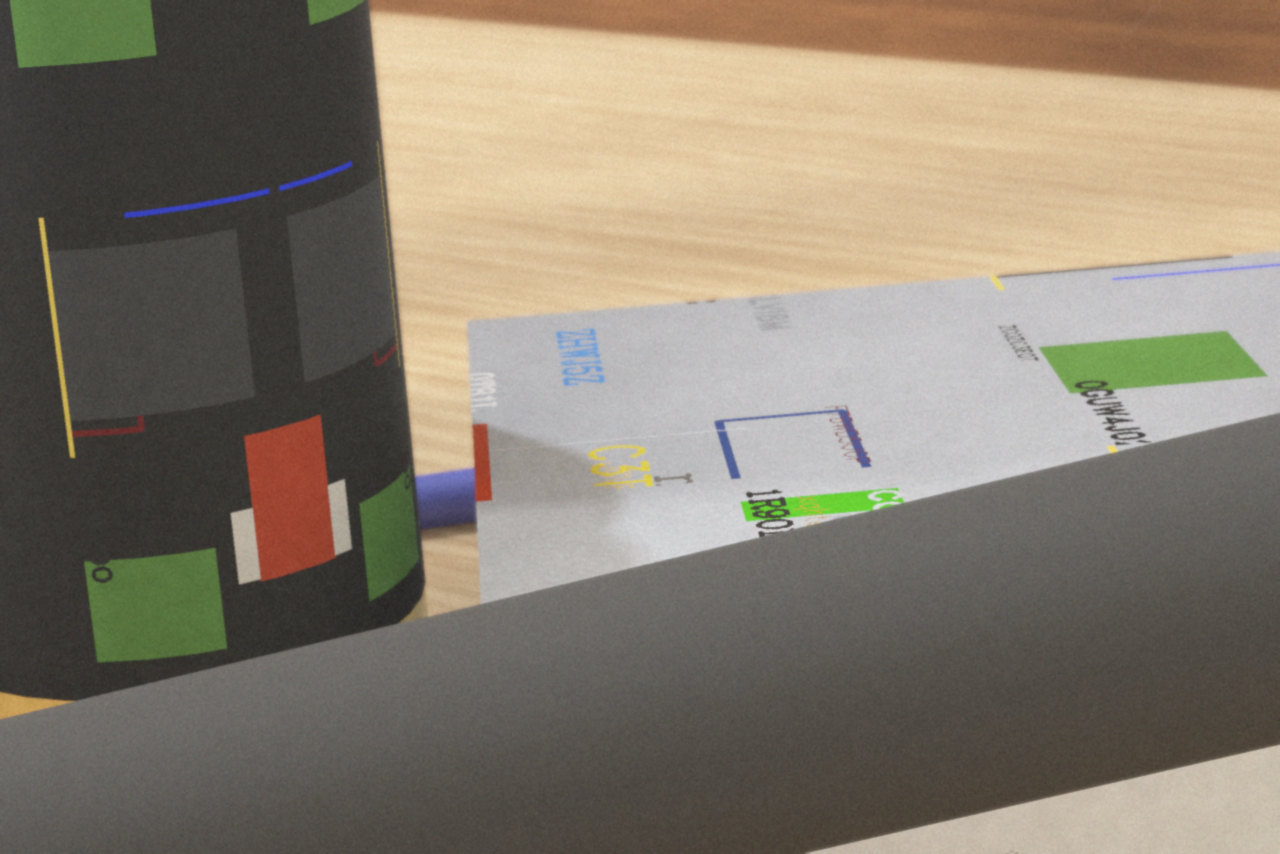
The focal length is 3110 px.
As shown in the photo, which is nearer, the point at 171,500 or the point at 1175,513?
the point at 1175,513

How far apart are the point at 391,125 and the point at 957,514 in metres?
0.467

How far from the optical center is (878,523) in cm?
20.9

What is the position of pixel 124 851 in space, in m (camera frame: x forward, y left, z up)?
(0.207, 0.034, -0.028)

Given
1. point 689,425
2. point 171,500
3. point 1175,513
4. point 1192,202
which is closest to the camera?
point 1175,513

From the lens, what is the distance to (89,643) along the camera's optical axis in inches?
12.59

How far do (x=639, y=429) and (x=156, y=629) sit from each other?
57 millimetres

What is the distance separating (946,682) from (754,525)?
104 millimetres

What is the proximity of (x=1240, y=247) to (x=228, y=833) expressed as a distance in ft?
1.124

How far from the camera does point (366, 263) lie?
326 mm

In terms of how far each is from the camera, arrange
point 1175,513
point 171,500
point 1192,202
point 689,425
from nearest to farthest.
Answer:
point 1175,513, point 171,500, point 689,425, point 1192,202

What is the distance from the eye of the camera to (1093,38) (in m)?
0.658

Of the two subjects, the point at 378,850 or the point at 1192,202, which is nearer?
the point at 378,850

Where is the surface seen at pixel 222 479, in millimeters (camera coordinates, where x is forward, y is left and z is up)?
(316, 42, -5)

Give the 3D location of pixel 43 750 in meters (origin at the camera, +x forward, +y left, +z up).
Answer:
(0.211, 0.041, -0.022)

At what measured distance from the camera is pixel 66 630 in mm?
320

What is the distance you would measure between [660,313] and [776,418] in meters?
0.047

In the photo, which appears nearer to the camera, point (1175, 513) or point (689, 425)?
point (1175, 513)

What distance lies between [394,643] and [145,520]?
11.0 centimetres

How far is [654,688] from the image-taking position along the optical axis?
0.204 m

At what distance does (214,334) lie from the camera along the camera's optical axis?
1.024 feet

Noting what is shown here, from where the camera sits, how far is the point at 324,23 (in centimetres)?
31.5

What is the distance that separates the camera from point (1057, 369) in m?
0.347
